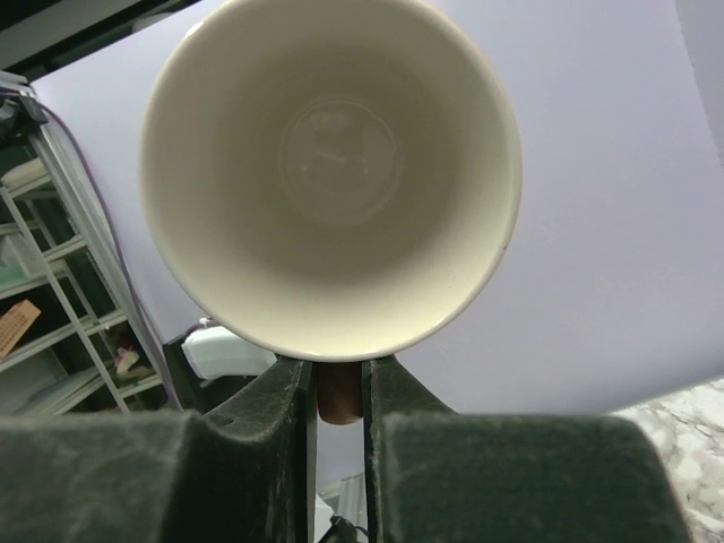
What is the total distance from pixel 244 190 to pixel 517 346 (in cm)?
77.3

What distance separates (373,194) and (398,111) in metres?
0.027

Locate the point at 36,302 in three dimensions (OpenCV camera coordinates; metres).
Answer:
(-1.708, 0.145, 2.275)

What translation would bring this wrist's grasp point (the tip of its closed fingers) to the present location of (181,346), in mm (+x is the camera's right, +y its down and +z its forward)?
(-206, 64, 361)

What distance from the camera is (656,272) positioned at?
77.2 centimetres

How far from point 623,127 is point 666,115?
2.72 inches

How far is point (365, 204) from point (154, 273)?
2.530 ft

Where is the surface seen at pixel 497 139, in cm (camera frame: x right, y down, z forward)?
(3.0, -3.1, 10.0)

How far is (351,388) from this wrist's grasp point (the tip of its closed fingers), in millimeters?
31

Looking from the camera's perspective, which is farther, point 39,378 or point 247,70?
point 39,378

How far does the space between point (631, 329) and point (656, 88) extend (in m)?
0.410

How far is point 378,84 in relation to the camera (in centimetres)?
12.3

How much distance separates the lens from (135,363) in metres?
2.159

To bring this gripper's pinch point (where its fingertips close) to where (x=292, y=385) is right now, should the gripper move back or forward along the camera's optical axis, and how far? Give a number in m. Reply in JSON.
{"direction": "back", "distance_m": 0.057}

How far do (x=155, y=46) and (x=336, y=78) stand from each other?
2.485 ft

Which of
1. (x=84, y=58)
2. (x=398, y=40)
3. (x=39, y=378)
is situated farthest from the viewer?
(x=39, y=378)

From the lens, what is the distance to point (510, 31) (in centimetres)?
69.7

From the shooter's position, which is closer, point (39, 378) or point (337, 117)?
point (337, 117)

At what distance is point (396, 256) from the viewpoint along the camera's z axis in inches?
5.13

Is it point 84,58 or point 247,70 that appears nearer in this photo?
point 247,70

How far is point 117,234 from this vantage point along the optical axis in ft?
2.612

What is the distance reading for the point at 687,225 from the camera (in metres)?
0.752

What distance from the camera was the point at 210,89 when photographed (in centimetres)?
10.3

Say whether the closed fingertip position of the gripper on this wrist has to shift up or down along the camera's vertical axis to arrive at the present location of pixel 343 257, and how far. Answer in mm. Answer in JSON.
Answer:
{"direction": "up", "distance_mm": 25}

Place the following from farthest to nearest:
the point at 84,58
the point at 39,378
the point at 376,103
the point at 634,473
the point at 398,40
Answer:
the point at 39,378
the point at 84,58
the point at 376,103
the point at 398,40
the point at 634,473

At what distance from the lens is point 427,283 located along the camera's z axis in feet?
0.378

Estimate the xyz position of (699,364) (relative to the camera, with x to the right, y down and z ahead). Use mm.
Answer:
(616, 166, 807)
